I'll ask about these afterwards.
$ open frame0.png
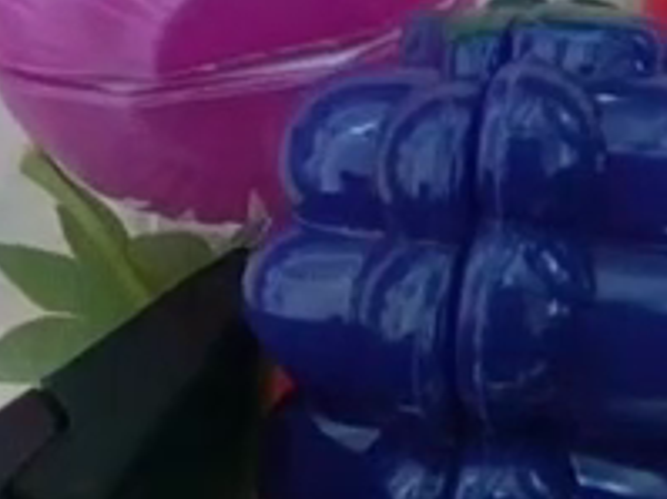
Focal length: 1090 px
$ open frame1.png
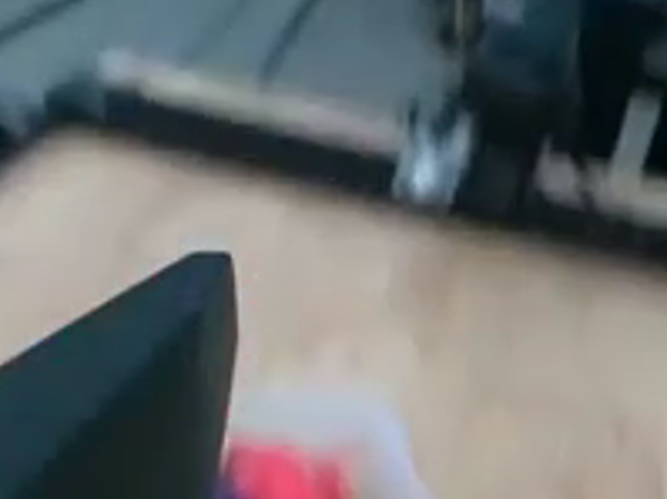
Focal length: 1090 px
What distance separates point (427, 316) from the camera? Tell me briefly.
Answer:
Estimated at 29.2 in.
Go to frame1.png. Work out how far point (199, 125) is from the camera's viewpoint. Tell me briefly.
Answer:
That's 36.4 in.
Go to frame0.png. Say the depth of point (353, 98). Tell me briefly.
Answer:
It's 3.3 in away.
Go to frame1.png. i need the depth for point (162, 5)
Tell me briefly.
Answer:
It's 144.4 in away.
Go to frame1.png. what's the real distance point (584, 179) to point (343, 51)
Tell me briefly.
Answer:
I'd say 102.1 in.
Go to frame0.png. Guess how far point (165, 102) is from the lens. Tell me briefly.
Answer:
Approximately 4.3 in.
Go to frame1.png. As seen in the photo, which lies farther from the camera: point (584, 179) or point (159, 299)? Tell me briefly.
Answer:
point (584, 179)
